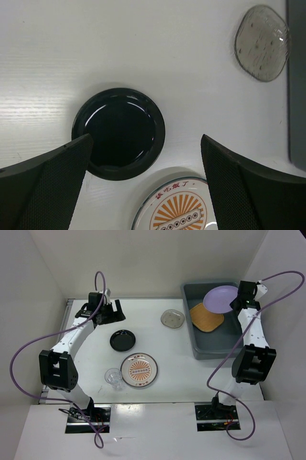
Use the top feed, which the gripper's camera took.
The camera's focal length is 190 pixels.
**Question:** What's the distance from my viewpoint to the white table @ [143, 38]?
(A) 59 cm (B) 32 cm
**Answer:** (B)

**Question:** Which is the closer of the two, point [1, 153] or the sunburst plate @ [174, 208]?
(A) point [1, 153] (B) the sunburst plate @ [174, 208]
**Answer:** (A)

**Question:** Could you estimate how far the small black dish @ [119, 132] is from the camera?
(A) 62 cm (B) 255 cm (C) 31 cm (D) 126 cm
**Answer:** (C)

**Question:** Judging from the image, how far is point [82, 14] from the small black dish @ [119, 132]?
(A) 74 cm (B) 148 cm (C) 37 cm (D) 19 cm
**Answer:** (D)

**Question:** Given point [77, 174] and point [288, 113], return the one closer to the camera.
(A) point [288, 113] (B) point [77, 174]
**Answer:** (B)

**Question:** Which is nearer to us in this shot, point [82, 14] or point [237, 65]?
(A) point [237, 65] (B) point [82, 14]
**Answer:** (B)

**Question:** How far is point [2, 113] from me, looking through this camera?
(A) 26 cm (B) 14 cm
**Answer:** (A)

